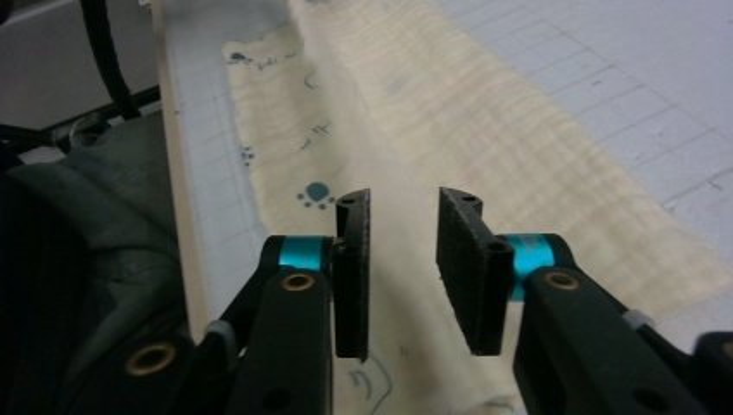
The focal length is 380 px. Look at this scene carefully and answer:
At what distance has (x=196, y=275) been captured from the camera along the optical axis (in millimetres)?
178

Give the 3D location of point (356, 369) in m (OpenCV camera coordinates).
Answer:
(-0.003, 0.060, 0.139)

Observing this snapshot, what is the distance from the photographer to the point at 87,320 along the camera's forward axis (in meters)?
0.268

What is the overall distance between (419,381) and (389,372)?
1.1cm

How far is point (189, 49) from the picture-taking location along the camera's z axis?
30.1 cm

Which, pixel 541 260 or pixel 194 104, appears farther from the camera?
pixel 194 104

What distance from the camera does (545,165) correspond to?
0.175 metres

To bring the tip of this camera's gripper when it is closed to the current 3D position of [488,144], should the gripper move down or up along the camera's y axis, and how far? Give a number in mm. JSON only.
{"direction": "up", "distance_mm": 38}

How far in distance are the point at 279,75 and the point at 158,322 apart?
210mm

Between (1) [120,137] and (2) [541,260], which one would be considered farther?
(1) [120,137]

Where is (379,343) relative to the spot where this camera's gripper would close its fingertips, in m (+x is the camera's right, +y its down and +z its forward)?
(-0.004, 0.045, 0.031)

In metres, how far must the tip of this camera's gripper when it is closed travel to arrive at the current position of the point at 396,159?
0.087

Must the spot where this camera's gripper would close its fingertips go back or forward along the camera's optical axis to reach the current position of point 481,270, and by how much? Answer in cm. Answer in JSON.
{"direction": "back", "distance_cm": 3.8}

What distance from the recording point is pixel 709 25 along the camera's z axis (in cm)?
20.8

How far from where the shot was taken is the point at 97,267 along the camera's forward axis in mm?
303

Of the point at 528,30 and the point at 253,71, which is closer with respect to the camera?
the point at 528,30

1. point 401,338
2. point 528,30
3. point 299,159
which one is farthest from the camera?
point 528,30

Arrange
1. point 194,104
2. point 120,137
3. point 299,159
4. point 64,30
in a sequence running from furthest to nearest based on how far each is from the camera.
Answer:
1. point 64,30
2. point 120,137
3. point 194,104
4. point 299,159

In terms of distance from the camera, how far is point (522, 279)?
0.075 m

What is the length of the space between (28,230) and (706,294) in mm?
387

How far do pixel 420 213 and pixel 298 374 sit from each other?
0.429 ft

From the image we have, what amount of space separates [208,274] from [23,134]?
1.553 meters

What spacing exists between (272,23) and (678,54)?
270mm

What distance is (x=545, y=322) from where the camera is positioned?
0.200ft

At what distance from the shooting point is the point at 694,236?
0.144 meters

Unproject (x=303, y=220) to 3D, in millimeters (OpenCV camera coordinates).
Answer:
(-30, 7, 183)

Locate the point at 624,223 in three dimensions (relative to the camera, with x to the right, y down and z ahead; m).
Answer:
(0.106, 0.007, 0.152)
